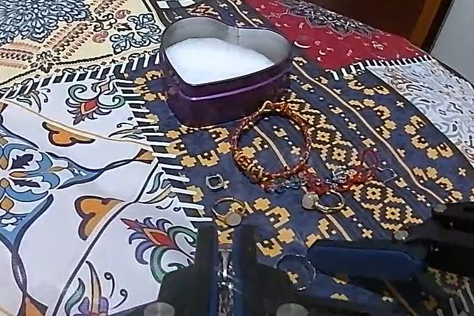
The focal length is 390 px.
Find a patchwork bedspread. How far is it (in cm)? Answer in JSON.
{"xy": [11, 181], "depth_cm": 18.7}
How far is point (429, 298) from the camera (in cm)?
16.9
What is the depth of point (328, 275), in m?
0.182
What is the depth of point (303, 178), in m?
0.229
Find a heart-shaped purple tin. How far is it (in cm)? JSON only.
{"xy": [218, 102], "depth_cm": 25.3}
